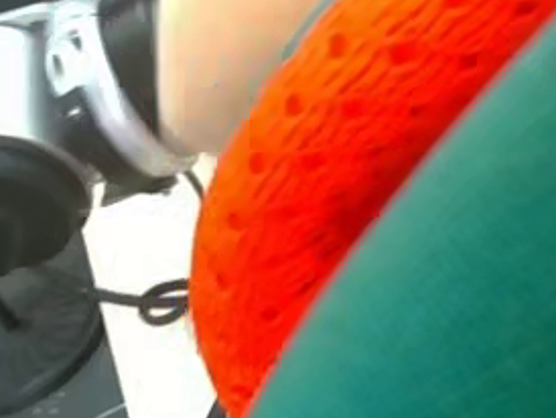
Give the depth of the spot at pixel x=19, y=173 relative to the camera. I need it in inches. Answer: Around 9.9in
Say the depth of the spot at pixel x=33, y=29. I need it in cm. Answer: Around 27.4cm
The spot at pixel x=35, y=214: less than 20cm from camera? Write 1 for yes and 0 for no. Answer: 0
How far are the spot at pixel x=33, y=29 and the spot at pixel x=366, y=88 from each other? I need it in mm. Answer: Around 237mm
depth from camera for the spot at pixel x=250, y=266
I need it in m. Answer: Around 0.063m
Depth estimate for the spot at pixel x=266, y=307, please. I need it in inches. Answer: Around 2.5in
